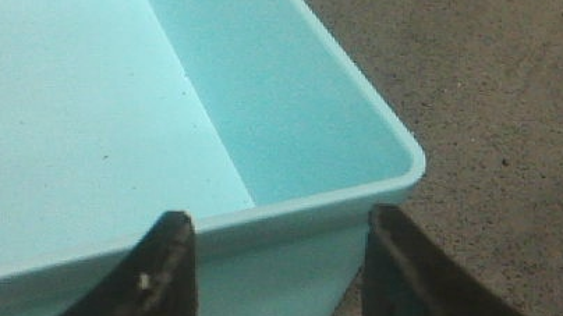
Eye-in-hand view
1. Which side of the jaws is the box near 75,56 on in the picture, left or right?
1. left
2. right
1. left
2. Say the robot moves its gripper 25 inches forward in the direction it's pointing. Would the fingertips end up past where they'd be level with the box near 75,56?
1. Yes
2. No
1. Yes
